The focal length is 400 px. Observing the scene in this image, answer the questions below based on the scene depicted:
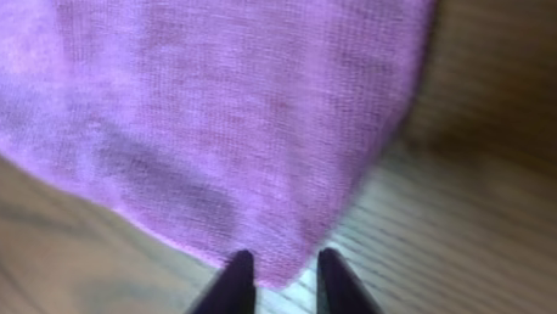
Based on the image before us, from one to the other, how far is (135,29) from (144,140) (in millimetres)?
44

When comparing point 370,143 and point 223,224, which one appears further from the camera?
point 223,224

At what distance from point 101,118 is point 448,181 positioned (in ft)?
0.457

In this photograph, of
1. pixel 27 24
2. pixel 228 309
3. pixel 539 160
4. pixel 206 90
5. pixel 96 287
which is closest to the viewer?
pixel 228 309

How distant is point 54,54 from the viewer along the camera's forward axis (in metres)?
0.168

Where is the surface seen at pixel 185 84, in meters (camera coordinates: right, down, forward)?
(-0.034, -0.027, 0.145)

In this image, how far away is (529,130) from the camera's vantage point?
10.6 centimetres

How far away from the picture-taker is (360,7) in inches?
4.46

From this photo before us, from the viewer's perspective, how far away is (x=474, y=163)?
114 mm

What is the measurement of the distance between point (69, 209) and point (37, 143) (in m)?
0.036

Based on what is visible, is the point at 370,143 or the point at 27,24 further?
the point at 27,24

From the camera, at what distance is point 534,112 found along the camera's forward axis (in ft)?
0.343

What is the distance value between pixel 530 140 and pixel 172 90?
11.9 cm

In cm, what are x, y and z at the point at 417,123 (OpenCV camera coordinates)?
(4.2, -1.0, 11.8)

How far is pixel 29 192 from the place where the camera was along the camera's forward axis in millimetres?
204

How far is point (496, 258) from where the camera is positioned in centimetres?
11.9

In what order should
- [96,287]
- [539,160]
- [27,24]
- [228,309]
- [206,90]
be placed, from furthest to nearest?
[96,287] > [27,24] > [206,90] > [539,160] > [228,309]

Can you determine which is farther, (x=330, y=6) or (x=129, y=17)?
(x=129, y=17)

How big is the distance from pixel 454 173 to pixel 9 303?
0.846 feet

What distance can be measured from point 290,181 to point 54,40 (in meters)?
0.119

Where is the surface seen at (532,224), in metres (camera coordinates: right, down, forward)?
(0.072, 0.019, 0.112)

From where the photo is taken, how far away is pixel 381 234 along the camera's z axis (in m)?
0.132

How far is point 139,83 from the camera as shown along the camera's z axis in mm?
154
